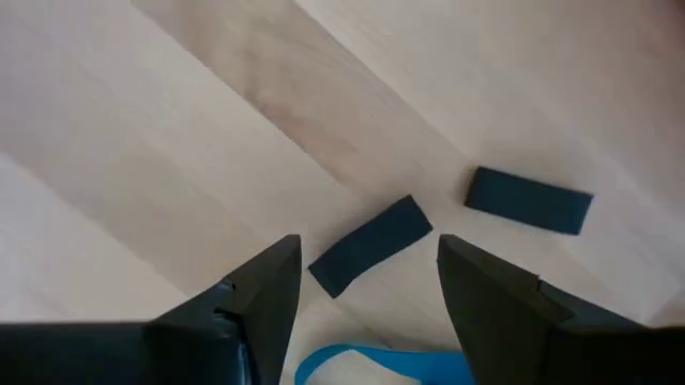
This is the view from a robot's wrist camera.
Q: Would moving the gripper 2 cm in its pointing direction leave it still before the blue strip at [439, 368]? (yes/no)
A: yes
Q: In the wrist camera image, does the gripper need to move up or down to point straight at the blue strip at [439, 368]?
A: down
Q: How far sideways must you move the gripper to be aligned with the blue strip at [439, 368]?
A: right by 3.8 cm
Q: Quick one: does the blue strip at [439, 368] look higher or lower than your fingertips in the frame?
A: lower
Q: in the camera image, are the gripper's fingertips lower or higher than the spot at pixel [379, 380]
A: higher
